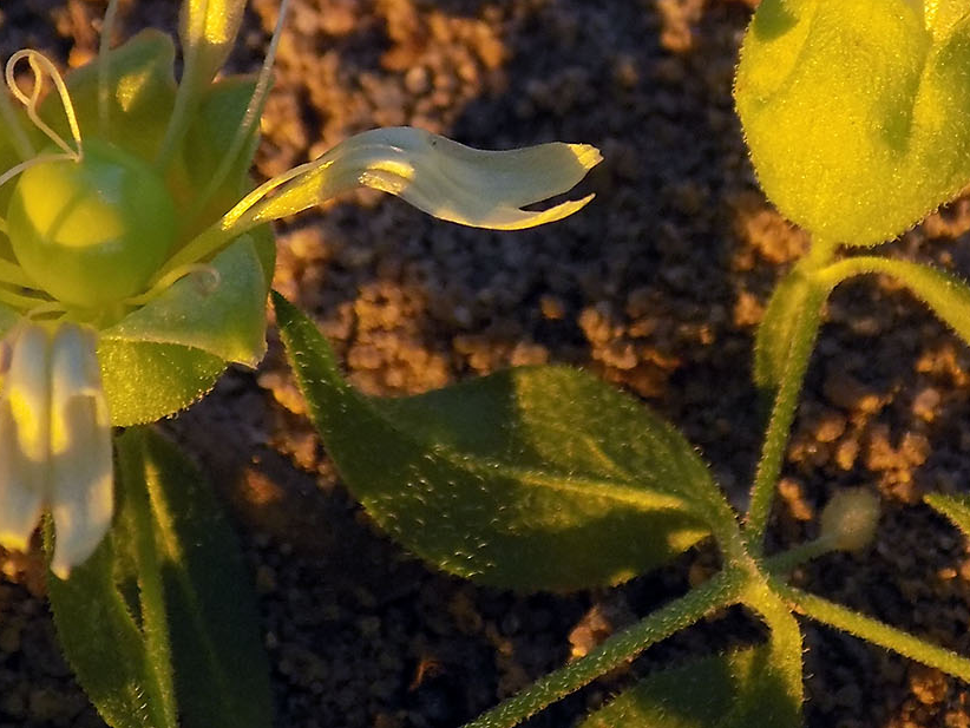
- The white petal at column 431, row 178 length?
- Approx. 16 mm.
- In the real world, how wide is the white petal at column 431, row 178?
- Approx. 3 mm.
